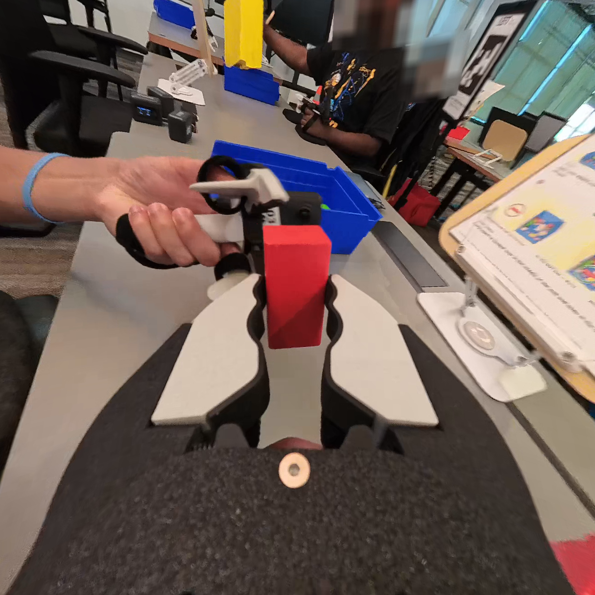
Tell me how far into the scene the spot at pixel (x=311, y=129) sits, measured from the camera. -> 1.122 m
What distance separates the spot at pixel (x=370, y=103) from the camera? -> 1.098 m
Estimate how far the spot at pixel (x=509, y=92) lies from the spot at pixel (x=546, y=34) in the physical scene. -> 0.798 m
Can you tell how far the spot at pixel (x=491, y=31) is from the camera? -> 0.834 m
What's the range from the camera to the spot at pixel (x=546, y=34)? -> 4.298 m
